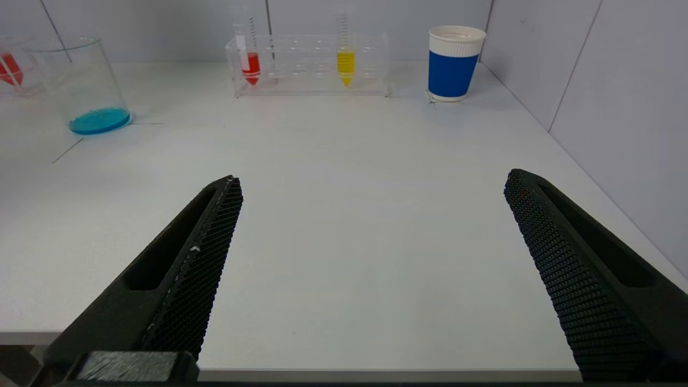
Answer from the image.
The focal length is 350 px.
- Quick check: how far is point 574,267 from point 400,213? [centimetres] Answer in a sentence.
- Measured point to point, point 574,267 and point 400,213 are 23.9cm apart.
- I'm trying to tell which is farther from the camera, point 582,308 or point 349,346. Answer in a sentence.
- Seen from the camera, of point 582,308 and point 349,346 the further one is point 349,346.
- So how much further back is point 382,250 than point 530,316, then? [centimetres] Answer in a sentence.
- The extra depth of point 382,250 over point 530,316 is 5.0cm.
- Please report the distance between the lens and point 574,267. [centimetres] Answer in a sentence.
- Point 574,267 is at a depth of 8.3cm.
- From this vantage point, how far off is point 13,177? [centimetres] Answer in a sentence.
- The picture puts point 13,177 at a depth of 37.0cm.
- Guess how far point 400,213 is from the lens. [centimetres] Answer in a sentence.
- From the lens, point 400,213 is about 32.2cm away.
